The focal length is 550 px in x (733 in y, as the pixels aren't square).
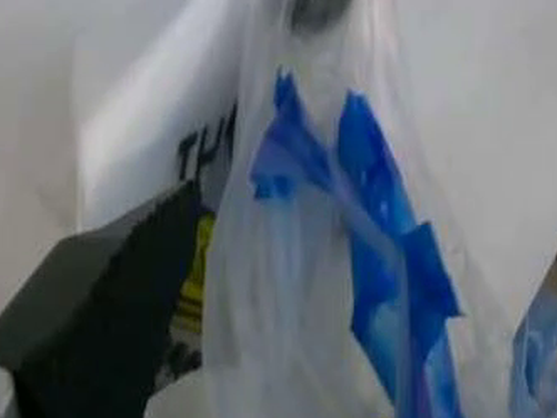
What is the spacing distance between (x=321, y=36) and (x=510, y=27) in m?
0.219

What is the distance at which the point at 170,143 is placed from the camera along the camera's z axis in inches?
9.79

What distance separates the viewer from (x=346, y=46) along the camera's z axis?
1.142 feet

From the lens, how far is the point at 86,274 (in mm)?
94

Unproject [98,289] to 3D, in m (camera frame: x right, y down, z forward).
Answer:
(-0.028, 0.010, 0.092)

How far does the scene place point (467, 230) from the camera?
55.3 centimetres

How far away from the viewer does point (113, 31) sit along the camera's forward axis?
1.037 feet

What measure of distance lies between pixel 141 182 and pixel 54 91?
104mm

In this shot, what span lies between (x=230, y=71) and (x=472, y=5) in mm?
259

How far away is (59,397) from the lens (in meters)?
0.083

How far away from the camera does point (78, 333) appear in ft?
0.286

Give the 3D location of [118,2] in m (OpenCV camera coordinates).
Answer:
(-0.085, -0.084, 0.311)

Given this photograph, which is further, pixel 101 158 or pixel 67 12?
pixel 67 12

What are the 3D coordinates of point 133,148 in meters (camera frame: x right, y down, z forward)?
(-0.059, -0.019, 0.239)

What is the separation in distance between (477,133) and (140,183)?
1.175 feet

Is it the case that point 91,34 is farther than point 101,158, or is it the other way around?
point 91,34

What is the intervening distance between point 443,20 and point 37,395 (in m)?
0.402

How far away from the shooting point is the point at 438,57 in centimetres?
43.5

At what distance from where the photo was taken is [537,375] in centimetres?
101.7

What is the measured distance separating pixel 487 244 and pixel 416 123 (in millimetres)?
191
